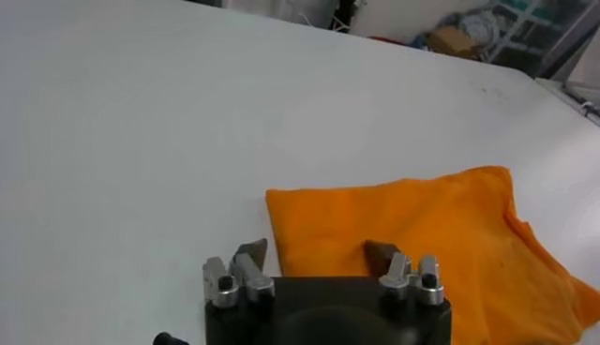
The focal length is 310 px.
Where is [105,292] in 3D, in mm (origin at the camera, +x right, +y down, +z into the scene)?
(-110, 65, 169)

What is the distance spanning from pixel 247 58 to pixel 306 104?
0.098m

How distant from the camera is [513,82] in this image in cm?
67.2

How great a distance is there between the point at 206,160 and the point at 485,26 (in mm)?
2677

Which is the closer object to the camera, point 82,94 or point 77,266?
point 77,266

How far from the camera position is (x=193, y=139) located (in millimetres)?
261

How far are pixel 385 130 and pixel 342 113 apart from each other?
5.6 cm

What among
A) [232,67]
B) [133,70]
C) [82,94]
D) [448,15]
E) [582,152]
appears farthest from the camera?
[448,15]

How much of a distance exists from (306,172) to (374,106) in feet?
0.567

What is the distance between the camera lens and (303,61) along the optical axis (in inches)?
16.32

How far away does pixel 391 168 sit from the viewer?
1.060ft

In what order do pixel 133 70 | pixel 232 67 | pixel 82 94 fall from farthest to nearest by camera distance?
pixel 232 67 → pixel 133 70 → pixel 82 94

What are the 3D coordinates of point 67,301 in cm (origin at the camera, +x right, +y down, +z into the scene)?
(-12.5, 6.6, 16.1)

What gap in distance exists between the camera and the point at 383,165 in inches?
12.70

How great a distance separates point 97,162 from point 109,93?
79mm

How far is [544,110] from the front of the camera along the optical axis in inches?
24.30

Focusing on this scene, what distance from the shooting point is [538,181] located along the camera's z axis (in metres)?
0.411

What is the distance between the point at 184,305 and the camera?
176 mm

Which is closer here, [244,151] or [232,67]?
[244,151]

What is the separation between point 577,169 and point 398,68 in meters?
0.320

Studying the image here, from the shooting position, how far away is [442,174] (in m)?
0.344

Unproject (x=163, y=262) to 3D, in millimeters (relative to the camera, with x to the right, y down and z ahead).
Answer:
(-86, 53, 189)

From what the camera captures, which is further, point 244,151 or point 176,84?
point 176,84
